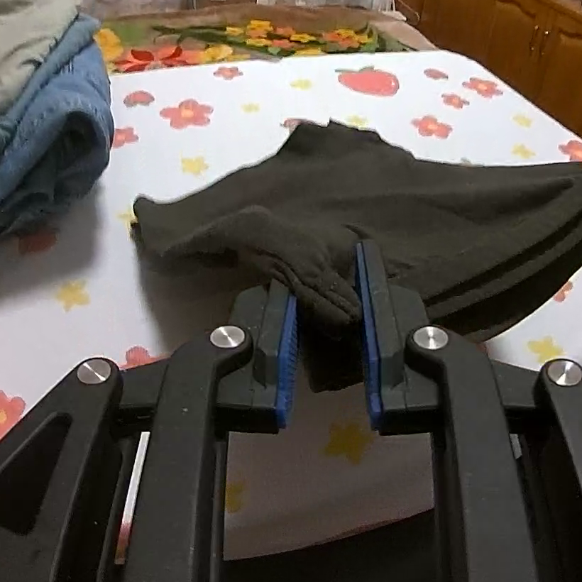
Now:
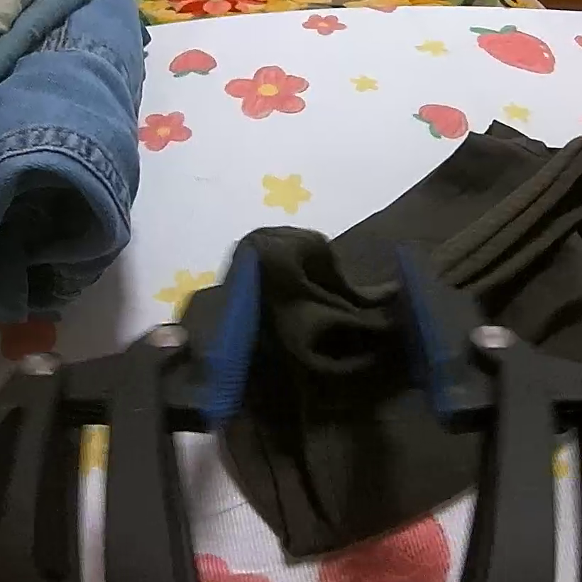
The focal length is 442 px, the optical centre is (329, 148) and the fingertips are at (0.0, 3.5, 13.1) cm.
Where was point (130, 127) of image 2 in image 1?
[110, 114]
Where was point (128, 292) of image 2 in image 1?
[101, 218]
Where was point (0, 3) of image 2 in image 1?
[39, 47]
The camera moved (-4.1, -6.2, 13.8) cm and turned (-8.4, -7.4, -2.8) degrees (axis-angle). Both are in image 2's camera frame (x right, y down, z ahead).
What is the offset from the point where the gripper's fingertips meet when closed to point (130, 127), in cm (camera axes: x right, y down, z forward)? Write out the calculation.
Same point in image 1: (110, 114)
Lens distortion: too large to triangulate
Estimated depth ≈ 13.9 cm
Right of the camera ≈ -6.7 cm
Down from the camera ≈ -0.7 cm
From the fingertips = (right, down, depth) - fingertips = (-6.7, -0.7, 13.9) - (0.0, 3.5, 13.1) = (-6.7, -4.2, 0.8) cm
Would closing now pinch that exact spot? no
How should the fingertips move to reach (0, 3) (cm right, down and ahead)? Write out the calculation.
Same point in image 1: (39, 47)
Lens distortion: too large to triangulate
Estimated depth ≈ 12.2 cm
Right of the camera ≈ -12.1 cm
Down from the camera ≈ -5.3 cm
From the fingertips = (right, down, depth) - fingertips = (-12.1, -5.3, 12.2) - (0.0, 3.5, 13.1) = (-12.1, -8.8, -0.9) cm
Would closing now pinch that exact spot? no
